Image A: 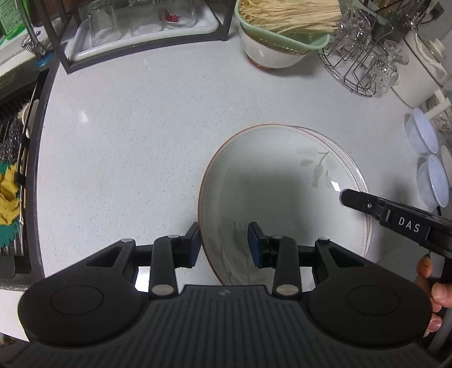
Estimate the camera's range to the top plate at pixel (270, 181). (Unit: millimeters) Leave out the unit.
214
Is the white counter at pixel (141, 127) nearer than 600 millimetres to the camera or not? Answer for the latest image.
yes
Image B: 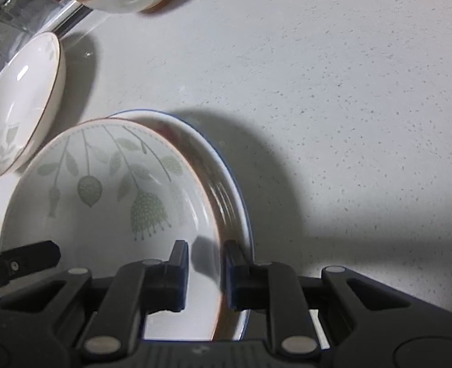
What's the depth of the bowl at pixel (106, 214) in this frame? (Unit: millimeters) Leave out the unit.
207
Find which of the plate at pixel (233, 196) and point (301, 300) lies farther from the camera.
plate at pixel (233, 196)
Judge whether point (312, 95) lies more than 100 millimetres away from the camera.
yes
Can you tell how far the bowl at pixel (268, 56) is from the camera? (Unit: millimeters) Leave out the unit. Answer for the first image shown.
261
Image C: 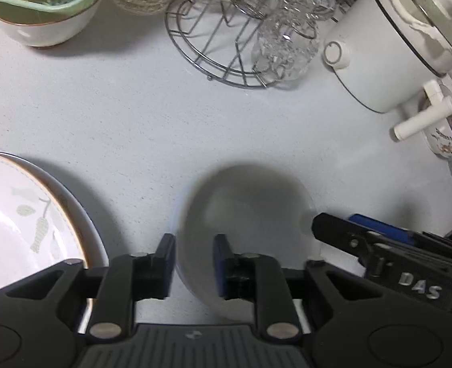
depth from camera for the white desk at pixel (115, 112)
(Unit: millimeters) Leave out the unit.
259
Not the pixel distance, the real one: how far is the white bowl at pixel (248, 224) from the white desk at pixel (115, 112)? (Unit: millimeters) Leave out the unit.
161
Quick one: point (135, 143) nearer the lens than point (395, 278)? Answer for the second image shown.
no
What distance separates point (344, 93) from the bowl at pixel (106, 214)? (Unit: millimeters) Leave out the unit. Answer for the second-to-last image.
167
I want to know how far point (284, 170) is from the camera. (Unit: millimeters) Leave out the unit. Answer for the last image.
317
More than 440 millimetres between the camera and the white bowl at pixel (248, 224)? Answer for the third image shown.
no
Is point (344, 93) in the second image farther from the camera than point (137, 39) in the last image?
no
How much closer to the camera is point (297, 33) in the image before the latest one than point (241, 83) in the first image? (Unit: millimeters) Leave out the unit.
83
